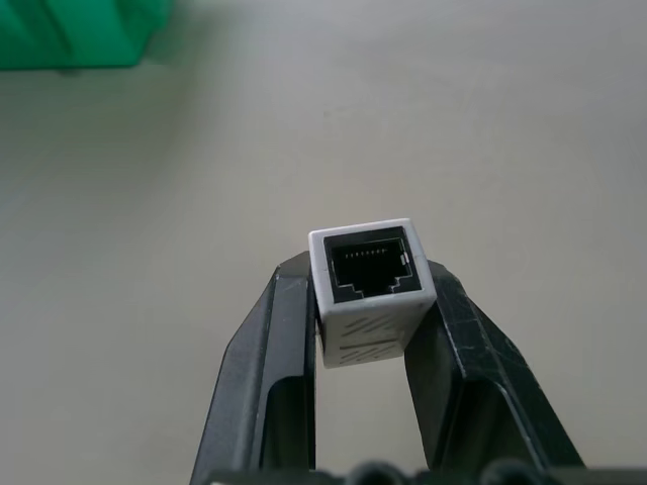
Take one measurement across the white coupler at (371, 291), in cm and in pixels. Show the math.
Actual size ≈ 2.1 cm
Edges: (316, 299), (431, 284)
Size in the image = √((431 − 316)² + (299 − 284)²) = 116 px
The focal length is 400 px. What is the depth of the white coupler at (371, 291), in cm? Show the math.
Depth = focal length × actual size / size in the image = 400 × 2.1 / 116 = 7.2 cm
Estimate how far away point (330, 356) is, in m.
0.084
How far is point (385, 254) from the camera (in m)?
0.076
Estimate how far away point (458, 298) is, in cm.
7.3
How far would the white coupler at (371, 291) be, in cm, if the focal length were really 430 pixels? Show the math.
Depth = focal length × actual size / size in the image = 430 × 2.1 / 116 = 7.8 cm
